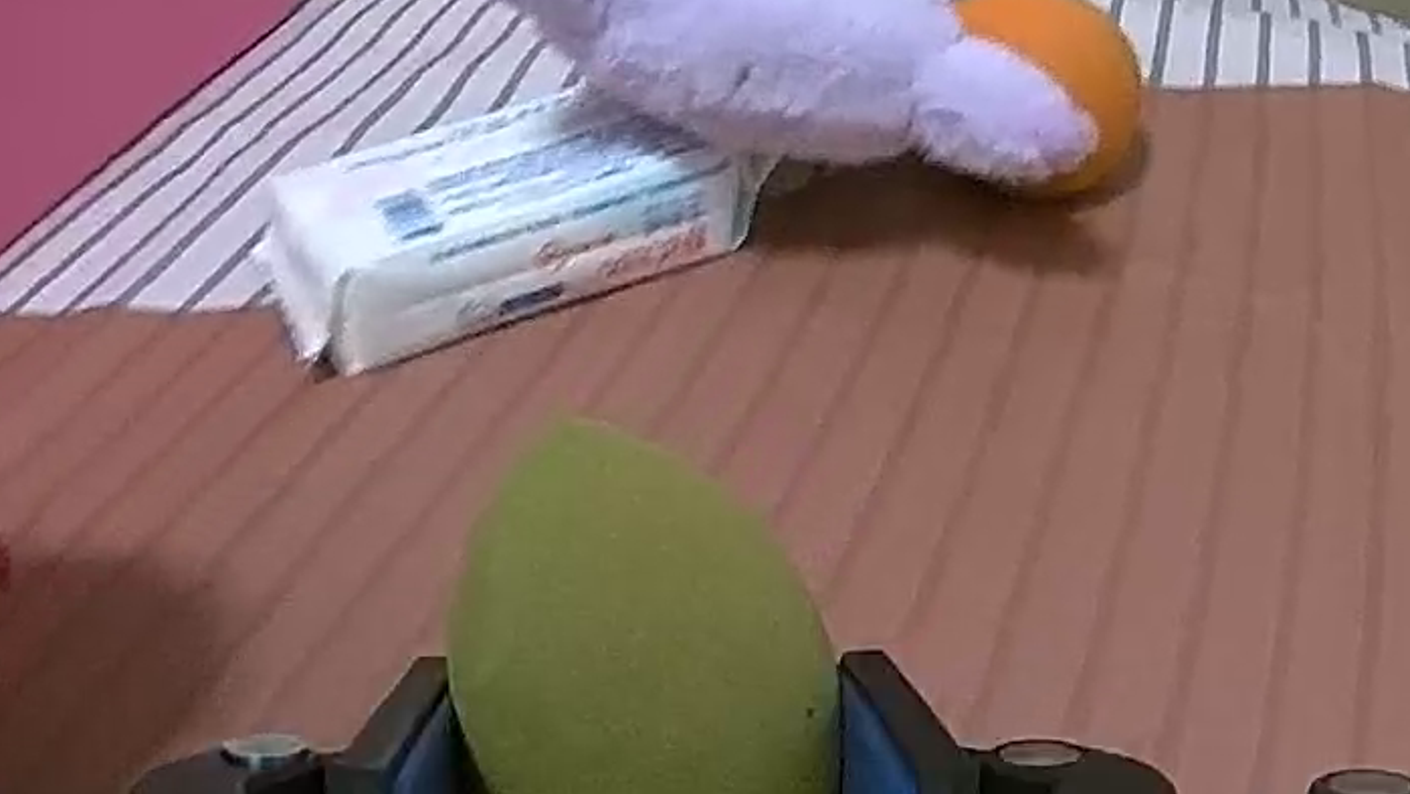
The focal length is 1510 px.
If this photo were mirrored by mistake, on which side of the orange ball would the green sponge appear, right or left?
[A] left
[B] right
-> B
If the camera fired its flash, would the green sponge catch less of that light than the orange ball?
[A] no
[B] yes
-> A
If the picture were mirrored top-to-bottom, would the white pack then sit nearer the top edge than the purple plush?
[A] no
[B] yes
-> B
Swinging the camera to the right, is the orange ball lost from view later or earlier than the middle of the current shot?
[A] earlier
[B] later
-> B
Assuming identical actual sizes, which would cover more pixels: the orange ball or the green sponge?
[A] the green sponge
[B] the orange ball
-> A
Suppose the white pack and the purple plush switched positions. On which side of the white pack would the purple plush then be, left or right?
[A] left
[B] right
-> A
